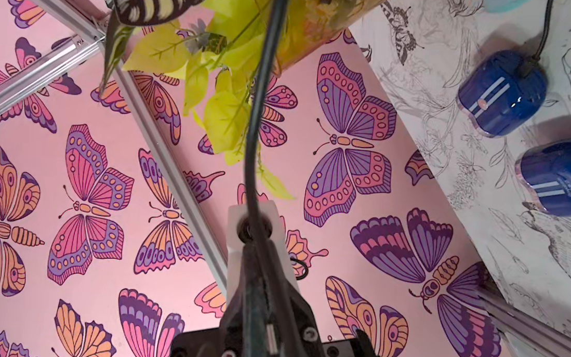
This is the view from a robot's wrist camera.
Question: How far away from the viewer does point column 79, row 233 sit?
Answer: Close to 67.5 cm.

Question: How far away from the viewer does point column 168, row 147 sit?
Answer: Close to 66.1 cm.

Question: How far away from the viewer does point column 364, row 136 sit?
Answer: Close to 67.2 cm.

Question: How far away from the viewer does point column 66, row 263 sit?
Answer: Close to 67.6 cm.

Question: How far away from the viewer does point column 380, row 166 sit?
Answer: Close to 67.2 cm.

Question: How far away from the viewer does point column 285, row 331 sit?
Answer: Close to 10.4 cm.

